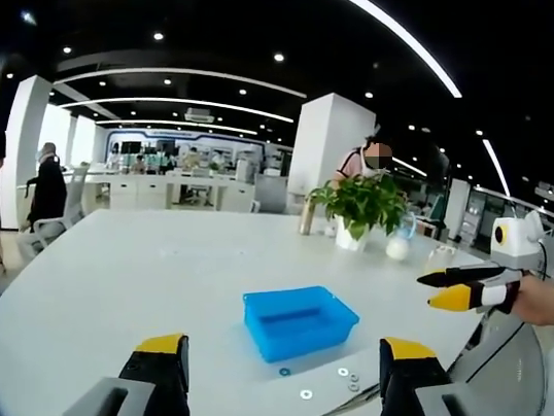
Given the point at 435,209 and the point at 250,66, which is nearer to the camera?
the point at 435,209

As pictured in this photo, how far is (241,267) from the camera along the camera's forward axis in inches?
22.08

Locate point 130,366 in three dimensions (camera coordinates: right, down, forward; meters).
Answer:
(-0.064, 0.064, 0.058)

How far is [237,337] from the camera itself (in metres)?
0.302

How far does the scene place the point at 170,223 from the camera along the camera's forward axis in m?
0.831

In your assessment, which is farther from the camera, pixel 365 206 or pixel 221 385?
pixel 365 206

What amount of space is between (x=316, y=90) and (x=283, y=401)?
3.872 metres

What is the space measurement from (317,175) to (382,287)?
2695 mm

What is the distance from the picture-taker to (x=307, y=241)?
881 mm

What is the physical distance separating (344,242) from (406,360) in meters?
0.832

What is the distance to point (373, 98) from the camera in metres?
2.895

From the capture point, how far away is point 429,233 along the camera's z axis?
194.7 cm

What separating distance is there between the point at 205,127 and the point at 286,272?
17.716 ft

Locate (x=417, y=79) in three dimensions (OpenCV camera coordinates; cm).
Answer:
(174.3, -172.4, 200.0)

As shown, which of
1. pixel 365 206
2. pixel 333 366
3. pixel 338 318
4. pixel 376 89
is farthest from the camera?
pixel 376 89

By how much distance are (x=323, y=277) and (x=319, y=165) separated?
271.4 cm

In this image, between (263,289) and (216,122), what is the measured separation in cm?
543.0

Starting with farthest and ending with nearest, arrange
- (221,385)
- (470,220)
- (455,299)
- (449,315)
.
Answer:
(470,220) → (449,315) → (221,385) → (455,299)

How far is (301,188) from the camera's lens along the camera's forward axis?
348.8cm

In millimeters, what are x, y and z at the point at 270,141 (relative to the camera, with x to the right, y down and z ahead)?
(-179, -1708, 5397)

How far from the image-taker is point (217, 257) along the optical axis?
0.595m

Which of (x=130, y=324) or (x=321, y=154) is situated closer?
(x=130, y=324)

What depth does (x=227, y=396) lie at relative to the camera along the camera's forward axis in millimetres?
184
